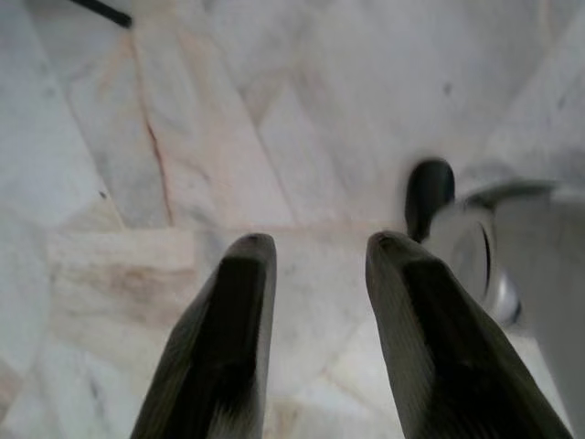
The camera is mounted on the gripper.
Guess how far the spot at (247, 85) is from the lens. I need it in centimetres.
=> About 63.8 cm.
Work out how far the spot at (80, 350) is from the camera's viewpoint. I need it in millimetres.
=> About 808 mm.
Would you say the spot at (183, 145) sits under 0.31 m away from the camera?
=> No.
